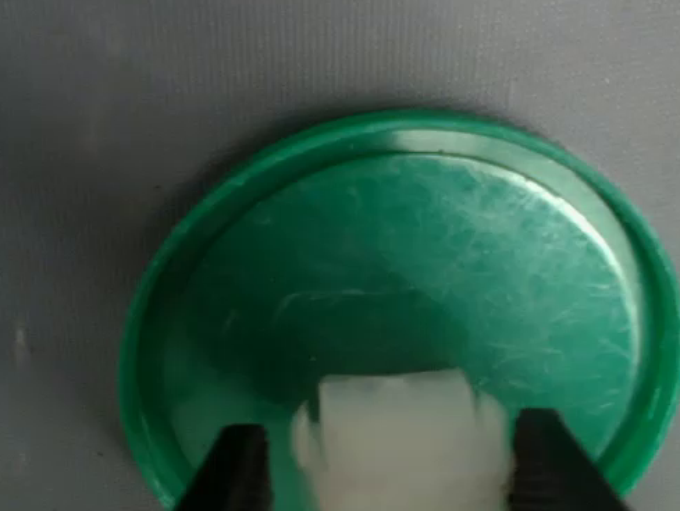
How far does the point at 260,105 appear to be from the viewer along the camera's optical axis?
0.116 metres

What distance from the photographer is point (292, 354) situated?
12.7 cm

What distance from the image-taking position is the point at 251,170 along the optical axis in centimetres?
11.3

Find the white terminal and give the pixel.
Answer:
(399, 458)

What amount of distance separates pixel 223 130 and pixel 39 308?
40mm

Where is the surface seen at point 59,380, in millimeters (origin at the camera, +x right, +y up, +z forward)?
(-43, -19, 133)

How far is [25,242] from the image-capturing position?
0.404 ft

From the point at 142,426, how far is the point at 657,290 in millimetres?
79

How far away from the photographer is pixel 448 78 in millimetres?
115

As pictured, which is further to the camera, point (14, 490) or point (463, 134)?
point (14, 490)

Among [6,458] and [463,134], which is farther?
[6,458]

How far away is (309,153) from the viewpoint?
0.371 ft

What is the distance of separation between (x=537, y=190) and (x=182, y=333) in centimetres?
5.5

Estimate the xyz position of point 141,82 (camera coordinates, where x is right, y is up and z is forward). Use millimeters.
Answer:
(-27, 23, 114)

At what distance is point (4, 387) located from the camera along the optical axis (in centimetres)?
13.4

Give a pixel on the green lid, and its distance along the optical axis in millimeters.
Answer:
[477, 234], 120 millimeters

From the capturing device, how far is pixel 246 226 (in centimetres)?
11.9
